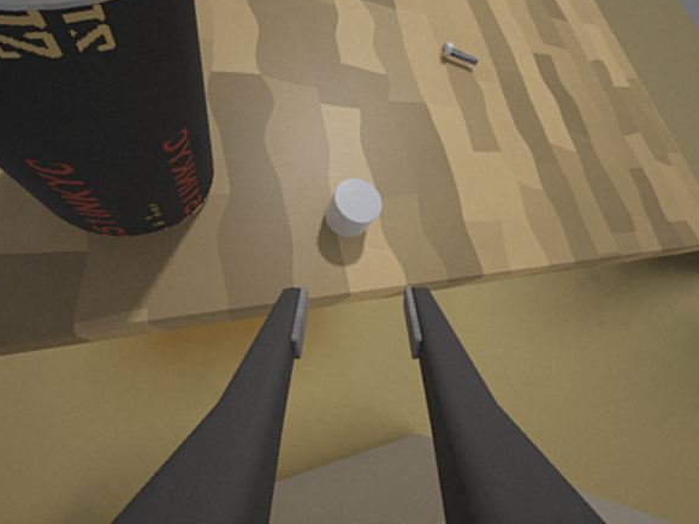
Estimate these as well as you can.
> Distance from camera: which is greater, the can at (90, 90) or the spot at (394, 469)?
spot at (394, 469)
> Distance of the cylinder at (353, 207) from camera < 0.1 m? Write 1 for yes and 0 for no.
0
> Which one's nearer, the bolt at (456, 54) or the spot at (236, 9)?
spot at (236, 9)
